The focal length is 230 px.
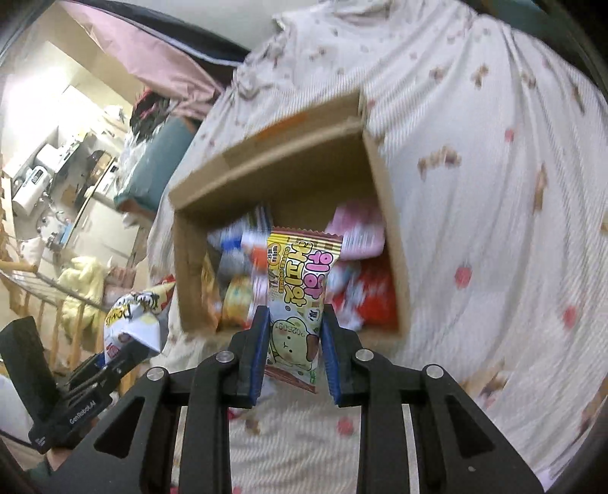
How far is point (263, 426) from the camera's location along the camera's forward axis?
248mm

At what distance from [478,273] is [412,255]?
0.08 m

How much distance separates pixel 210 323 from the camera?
0.30 metres

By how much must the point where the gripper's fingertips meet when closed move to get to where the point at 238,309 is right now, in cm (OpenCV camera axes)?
(-7.2, 3.6, 15.7)

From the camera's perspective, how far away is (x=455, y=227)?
22.5 cm

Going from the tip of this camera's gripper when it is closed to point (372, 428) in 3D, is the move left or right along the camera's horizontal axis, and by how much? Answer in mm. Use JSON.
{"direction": "right", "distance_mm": 19}

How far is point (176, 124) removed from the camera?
2.284 ft

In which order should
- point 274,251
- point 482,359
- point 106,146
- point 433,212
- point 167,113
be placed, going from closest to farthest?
1. point 274,251
2. point 482,359
3. point 433,212
4. point 167,113
5. point 106,146

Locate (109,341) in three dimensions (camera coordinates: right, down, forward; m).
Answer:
(-0.173, 0.083, 0.156)

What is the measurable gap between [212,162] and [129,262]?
2463 mm

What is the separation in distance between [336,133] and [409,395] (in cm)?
20.0

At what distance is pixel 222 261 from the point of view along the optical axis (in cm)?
30.9

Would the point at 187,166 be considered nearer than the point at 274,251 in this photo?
No

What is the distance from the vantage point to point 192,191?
0.35 meters

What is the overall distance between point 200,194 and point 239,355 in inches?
9.87

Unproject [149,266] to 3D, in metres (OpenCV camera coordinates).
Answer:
(-0.376, 0.037, 0.524)

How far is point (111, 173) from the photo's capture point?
2.11 metres

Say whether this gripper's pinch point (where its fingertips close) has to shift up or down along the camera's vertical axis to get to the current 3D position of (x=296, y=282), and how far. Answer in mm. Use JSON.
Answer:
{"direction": "up", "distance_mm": 23}

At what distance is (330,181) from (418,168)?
0.13 metres

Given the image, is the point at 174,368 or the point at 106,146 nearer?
the point at 174,368

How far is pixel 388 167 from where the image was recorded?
0.32 metres

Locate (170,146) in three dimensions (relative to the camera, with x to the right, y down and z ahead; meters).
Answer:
(-0.411, -0.351, 0.639)

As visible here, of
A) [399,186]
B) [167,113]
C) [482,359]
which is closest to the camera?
[482,359]

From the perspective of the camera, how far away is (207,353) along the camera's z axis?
34.5 centimetres

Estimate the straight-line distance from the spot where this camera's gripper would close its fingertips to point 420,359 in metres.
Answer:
0.16

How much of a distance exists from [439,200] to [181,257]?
356 millimetres

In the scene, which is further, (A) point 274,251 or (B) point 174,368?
(B) point 174,368
